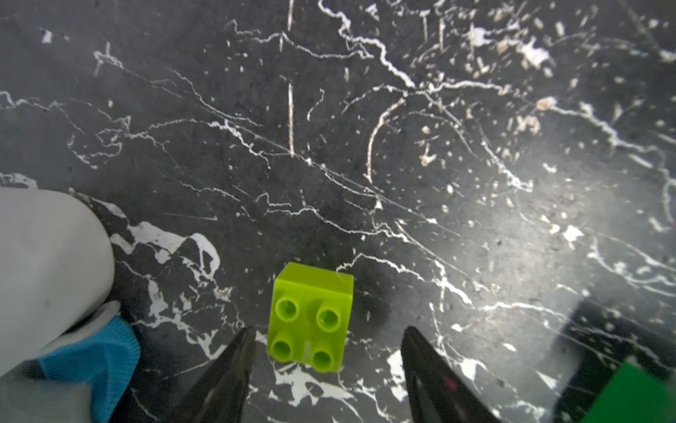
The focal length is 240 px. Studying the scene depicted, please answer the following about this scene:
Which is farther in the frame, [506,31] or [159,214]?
[159,214]

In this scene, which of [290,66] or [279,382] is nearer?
[290,66]

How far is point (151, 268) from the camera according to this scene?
0.121 m

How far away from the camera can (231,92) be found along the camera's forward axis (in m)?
0.105

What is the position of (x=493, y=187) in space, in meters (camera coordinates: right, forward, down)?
(0.067, 0.096, -0.008)

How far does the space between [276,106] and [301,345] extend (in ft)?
0.304

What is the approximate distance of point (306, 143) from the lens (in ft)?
0.340

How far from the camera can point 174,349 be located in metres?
0.126

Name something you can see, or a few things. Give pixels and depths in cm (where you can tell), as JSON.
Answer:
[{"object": "lime-green brick", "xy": [310, 319], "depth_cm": 9.0}, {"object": "black marbled counter", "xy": [366, 147], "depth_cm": 10.1}, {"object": "grey glove", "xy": [48, 256]}]

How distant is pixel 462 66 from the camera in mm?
92

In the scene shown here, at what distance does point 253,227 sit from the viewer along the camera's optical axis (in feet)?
0.366

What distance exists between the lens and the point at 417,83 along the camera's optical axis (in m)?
0.095

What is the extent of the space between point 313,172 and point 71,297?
0.399ft

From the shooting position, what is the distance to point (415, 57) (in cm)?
9.4

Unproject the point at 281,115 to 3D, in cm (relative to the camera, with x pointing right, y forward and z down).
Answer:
(-2.1, 10.3, -3.8)

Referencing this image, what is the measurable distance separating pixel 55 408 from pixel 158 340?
4.3 centimetres

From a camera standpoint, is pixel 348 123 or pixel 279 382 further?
pixel 279 382

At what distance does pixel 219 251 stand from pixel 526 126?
0.465 ft
